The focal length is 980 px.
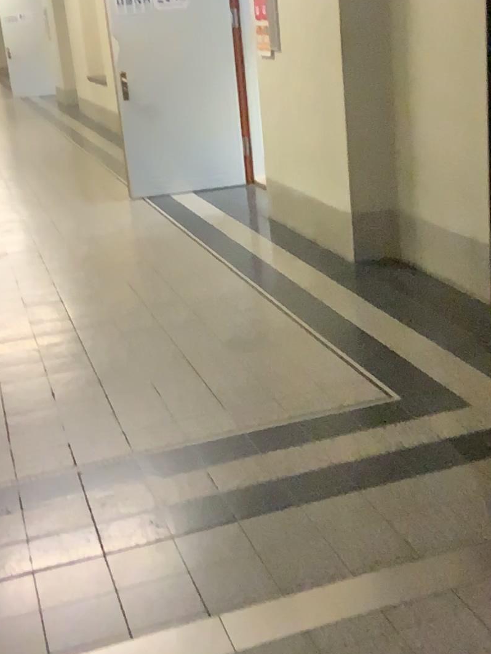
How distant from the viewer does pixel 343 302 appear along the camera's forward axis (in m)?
4.95

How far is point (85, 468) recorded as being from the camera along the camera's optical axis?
347cm

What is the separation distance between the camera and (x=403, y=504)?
2998 mm

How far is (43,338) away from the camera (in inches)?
190

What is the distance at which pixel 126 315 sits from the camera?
5024mm

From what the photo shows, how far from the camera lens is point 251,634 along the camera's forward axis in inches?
97.5

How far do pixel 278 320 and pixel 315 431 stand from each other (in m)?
1.25

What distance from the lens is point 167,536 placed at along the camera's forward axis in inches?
116

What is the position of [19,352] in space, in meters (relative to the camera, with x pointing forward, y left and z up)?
(4.68, 1.05, -0.12)

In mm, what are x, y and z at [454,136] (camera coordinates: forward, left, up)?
(4767, -1034, 948)

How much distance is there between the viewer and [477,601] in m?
2.50

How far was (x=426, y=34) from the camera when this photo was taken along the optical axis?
4827mm

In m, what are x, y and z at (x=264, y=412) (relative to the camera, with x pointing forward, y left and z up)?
(3.78, -0.08, -0.33)
